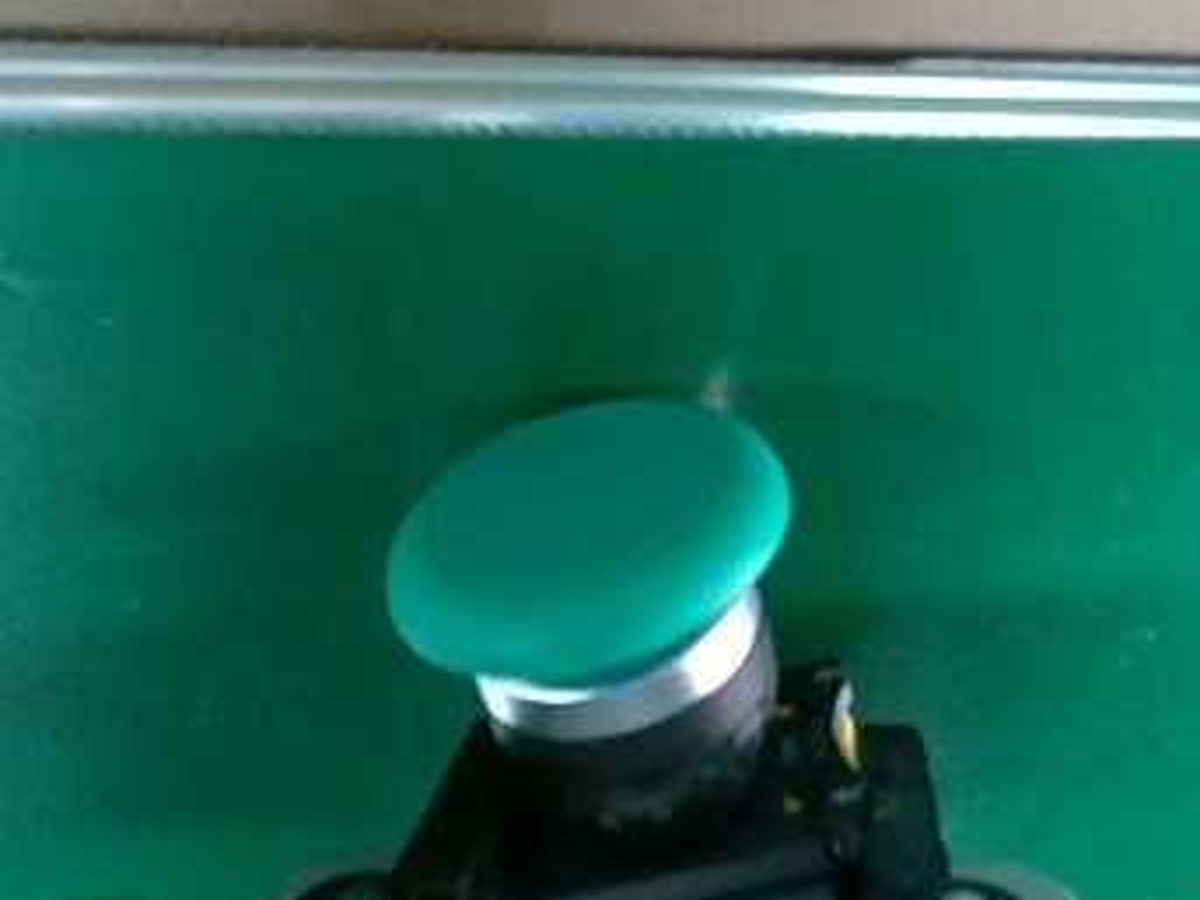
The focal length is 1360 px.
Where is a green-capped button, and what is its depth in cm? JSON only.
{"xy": [586, 544], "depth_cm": 12.7}
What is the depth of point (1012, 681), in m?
0.163
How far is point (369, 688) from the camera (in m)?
0.153
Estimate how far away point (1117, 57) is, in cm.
20.7
